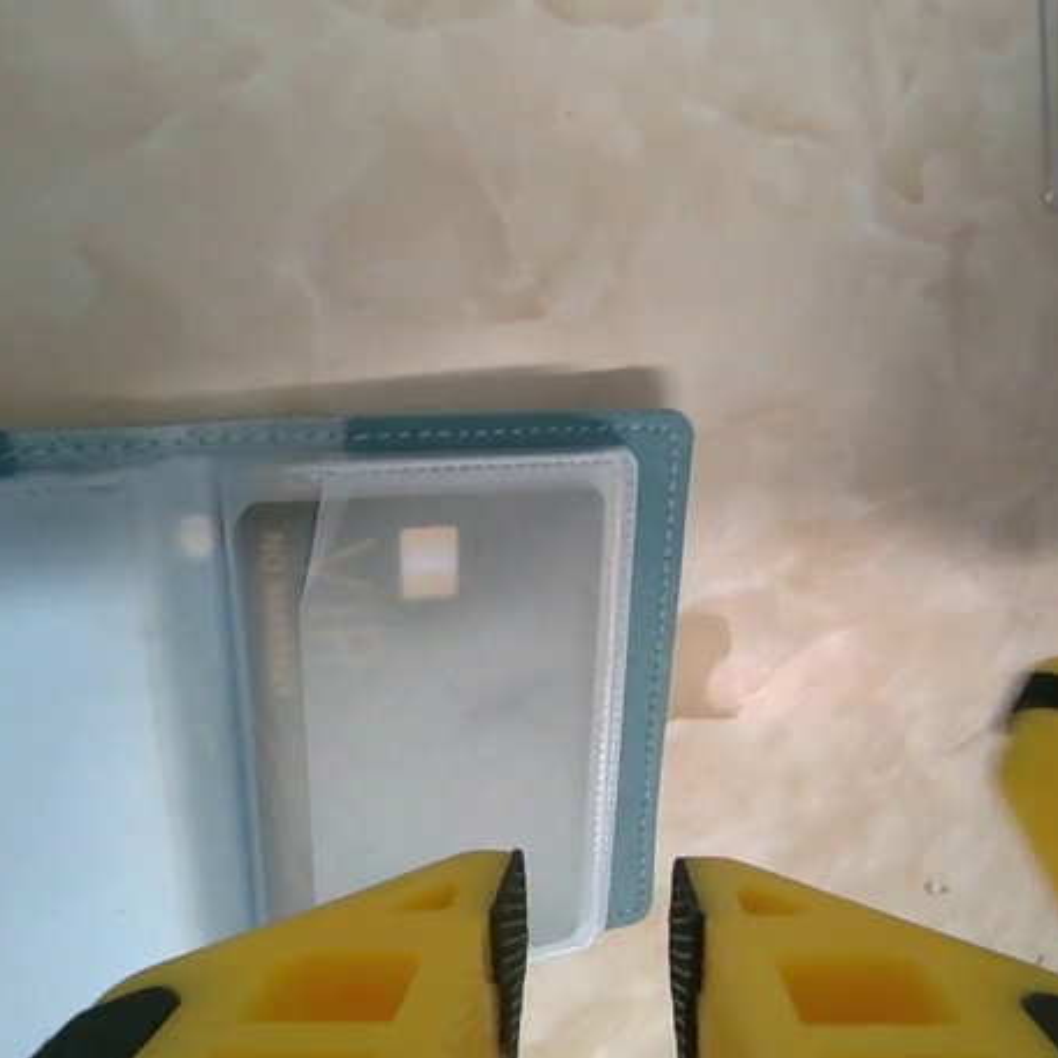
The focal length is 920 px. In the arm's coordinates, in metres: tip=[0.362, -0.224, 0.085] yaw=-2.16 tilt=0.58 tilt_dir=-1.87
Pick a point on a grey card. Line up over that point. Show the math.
Grey card: pixel (446, 697)
Spot straight below the gripper: (407, 698)
Offset right in the picture ≈ 0.007 m
Offset up in the picture ≈ -0.001 m
Picture right, in the arm's axes = (cos(yaw), sin(yaw)) = (cos(-2.16), sin(-2.16)) = (-0.556, -0.831)
Picture up, in the arm's axes = (-sin(yaw), cos(yaw)) = (0.831, -0.556)
Move = offset right · picture right + offset up · picture up = 0.007 · (-0.556, -0.831) + (-0.001) · (0.831, -0.556) = (-0.005, -0.005) m
New position = tip + move = (0.362, -0.224) + (-0.005, -0.005) = (0.357, -0.229) m
Distance to move = √((-0.005)² + (-0.005)²) = 0.007 m
Lined up before moving (within 0.02 m)? 0.007 < 0.02, so yes
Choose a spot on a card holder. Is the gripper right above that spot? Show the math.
Card holder: pixel (75, 697)
Spot straight below the gripper: (407, 698)
Offset right in the picture ≈ -0.043 m
Offset up in the picture ≈ 0.009 m
Picture right, in the arm's axes = (cos(yaw), sin(yaw)) = (cos(-2.16), sin(-2.16)) = (-0.556, -0.831)
Picture up, in the arm's axes = (-sin(yaw), cos(yaw)) = (0.831, -0.556)
Move = offset right · picture right + offset up · picture up = -0.043 · (-0.556, -0.831) + 0.009 · (0.831, -0.556) = (0.031, 0.031) m
New position = tip + move = (0.362, -0.224) + (0.031, 0.031) = (0.393, -0.193) m
Distance to move = √(0.031² + 0.031²) = 0.044 m
Lined up (within 0.02 m)? 0.044 ≥ 0.02, so no
